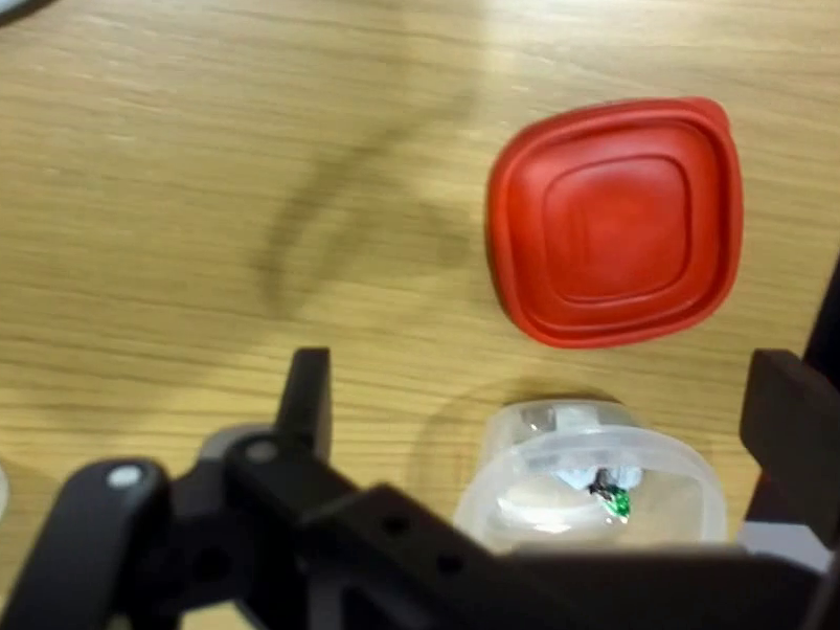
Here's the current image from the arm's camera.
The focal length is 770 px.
<question>Panning which way, left or right, would be a mistake if you want the red lid centred in the shot?</question>
<answer>left</answer>
<question>Say someone nudges the red lid straight away from the middle of the picture. Would it slide right or left?</question>
<answer>right</answer>
